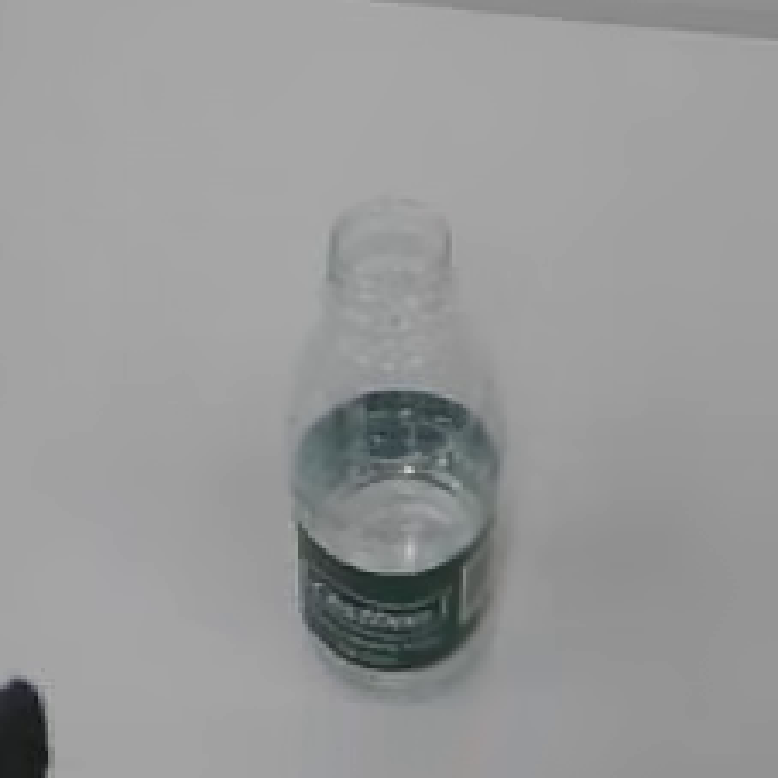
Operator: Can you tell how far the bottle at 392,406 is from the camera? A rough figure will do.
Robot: 42 centimeters
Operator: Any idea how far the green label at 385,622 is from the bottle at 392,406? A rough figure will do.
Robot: 7 centimeters
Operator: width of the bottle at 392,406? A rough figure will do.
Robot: 5 centimeters
